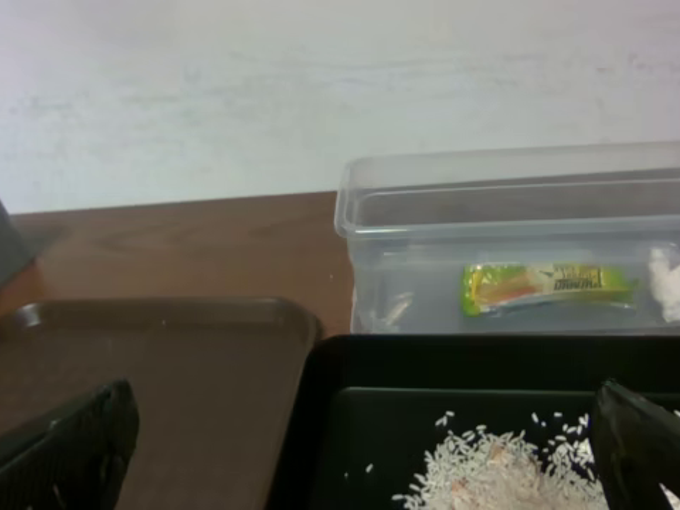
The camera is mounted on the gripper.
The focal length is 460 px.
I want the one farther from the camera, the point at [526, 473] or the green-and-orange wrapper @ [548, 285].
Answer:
green-and-orange wrapper @ [548, 285]
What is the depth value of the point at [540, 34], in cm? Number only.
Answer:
51.1
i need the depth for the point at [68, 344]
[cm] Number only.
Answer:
39.2
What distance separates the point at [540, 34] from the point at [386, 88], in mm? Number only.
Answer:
184
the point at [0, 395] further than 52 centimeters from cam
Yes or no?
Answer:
no
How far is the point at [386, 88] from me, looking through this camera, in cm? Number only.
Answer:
55.0
